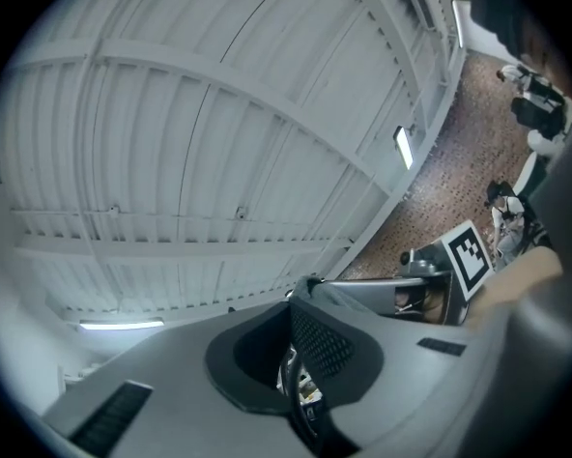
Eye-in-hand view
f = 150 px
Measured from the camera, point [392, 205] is 272 cm away.
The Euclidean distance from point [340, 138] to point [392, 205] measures 218 cm.
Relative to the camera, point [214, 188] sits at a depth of 117 cm.
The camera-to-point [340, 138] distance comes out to 146 cm.
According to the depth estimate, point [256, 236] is 181 cm from the camera.
